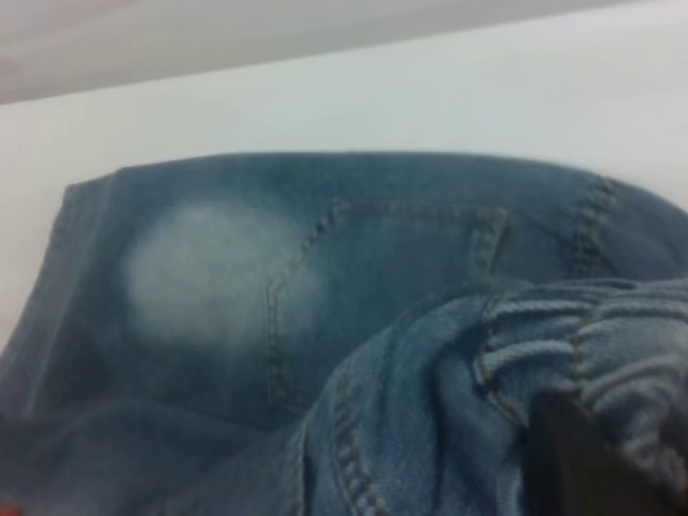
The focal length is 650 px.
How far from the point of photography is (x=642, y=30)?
1.207ft

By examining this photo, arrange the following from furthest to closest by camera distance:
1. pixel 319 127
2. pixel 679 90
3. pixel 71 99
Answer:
pixel 71 99 > pixel 319 127 > pixel 679 90

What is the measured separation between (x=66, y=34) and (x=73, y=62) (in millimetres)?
45

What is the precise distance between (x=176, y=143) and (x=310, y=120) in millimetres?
146

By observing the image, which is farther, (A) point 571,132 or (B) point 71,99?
(B) point 71,99

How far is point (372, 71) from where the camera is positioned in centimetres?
47.6

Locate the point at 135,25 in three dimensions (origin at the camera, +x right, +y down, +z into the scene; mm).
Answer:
(-175, -208, 572)

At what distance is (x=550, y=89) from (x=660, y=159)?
8.1 centimetres

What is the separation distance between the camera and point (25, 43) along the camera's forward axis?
641 millimetres

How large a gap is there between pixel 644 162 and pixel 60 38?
52.7 centimetres

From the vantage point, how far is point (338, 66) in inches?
19.69

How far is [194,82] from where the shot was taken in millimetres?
590

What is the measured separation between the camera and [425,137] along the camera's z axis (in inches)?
16.41

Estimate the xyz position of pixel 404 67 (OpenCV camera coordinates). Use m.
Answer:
(0.047, -0.139, 0.460)

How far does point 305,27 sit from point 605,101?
0.843 ft

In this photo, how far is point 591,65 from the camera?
373 mm

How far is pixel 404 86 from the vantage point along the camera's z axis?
1.479 ft

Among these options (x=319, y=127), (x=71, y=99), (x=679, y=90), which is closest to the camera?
(x=679, y=90)

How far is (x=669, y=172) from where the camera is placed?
1.056 feet

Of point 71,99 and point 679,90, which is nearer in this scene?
point 679,90

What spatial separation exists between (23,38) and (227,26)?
0.746 ft

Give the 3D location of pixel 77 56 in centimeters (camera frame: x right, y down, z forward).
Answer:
(-25.2, -20.2, 64.0)

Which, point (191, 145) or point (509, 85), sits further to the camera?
point (191, 145)
